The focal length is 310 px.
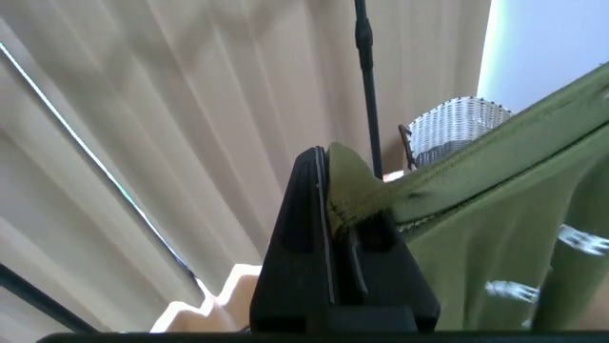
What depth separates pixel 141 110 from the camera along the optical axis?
2.372 feet

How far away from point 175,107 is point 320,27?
16.54 inches

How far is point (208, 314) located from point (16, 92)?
866mm

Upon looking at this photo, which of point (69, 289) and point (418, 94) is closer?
point (69, 289)

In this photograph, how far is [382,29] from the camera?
93.2 cm

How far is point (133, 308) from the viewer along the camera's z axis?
3.227 ft

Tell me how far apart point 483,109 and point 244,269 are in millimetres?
974

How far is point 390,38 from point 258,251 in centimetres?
83.7

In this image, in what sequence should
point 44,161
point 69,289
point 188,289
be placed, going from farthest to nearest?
point 188,289 → point 69,289 → point 44,161

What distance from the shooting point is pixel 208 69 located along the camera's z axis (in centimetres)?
74.7

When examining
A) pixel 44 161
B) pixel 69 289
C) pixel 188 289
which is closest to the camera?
pixel 44 161

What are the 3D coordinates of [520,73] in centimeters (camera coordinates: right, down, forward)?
(82.0, -36.0, 115.2)

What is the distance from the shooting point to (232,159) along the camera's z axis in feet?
3.024

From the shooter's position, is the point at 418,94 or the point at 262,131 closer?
the point at 262,131

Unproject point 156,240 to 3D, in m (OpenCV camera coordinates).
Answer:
(-0.410, 0.200, 0.896)

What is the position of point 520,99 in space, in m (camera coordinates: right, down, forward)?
(0.855, -0.274, 1.196)

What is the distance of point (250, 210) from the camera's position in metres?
1.052

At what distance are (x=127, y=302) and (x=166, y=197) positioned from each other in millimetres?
382

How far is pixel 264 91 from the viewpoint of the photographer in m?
0.854

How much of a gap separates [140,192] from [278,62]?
19.34 inches

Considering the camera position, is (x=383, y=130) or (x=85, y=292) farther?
(x=383, y=130)

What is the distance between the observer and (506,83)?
3.974 ft

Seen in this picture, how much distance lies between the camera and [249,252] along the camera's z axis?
1119 mm
